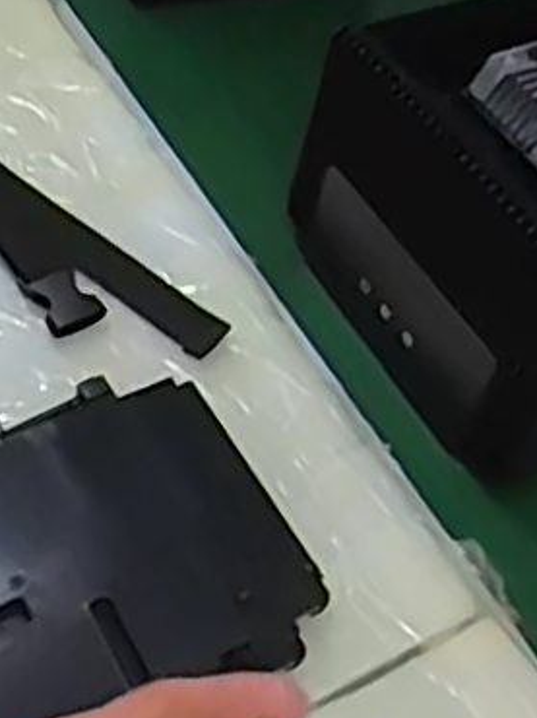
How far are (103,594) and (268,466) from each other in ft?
0.352

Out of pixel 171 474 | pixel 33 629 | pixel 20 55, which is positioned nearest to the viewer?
pixel 33 629

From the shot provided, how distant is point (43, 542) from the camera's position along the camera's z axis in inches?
17.87

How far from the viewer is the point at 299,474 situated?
52.8 cm

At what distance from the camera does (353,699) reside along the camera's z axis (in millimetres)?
474

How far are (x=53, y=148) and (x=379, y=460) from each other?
24.8 cm

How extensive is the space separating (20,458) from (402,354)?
0.198 meters

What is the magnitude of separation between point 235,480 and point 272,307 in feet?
0.412

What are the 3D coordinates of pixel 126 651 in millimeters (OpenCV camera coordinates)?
(-53, 107, 439)

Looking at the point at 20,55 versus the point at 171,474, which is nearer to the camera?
the point at 171,474

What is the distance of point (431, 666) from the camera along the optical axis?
1.599 ft

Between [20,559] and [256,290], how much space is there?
8.10 inches

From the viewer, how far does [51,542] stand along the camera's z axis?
454 millimetres

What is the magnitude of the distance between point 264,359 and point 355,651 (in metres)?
0.146

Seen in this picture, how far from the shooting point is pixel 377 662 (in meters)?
0.486

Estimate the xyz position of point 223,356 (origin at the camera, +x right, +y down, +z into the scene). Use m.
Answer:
(-0.022, -0.002, 0.562)

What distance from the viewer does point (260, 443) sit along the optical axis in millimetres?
533

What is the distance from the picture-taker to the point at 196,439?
0.502 m

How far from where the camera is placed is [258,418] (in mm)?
543

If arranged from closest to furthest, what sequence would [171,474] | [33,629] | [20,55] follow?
1. [33,629]
2. [171,474]
3. [20,55]

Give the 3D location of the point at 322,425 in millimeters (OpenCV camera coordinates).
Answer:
(25, 31, 552)

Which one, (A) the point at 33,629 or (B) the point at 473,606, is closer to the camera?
(A) the point at 33,629
